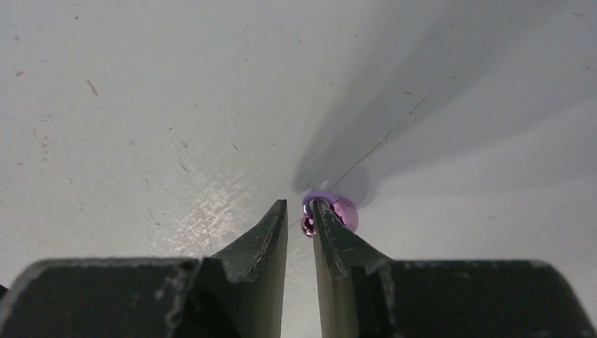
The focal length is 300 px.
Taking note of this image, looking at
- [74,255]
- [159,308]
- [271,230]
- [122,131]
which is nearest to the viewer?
[159,308]

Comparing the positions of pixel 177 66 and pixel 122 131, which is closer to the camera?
pixel 177 66

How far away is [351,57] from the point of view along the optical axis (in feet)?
0.383

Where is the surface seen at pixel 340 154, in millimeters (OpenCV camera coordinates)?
(18, -7, 140)

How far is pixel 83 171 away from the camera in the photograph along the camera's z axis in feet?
0.568

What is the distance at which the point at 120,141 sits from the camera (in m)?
0.157

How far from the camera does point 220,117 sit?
140mm

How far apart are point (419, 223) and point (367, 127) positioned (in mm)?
60

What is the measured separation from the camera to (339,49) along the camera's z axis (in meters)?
0.116

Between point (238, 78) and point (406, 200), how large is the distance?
3.80 inches

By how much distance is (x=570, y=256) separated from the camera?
0.149m

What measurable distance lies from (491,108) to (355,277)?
0.109m

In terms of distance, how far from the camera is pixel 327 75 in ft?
0.400

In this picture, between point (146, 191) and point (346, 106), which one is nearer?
point (346, 106)

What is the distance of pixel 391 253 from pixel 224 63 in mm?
129

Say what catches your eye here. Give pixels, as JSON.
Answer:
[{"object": "shiny purple earbud", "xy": [345, 213]}]

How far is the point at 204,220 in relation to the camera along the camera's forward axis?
178 mm

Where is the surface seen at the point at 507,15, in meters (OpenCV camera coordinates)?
(0.070, -0.052, 0.101)
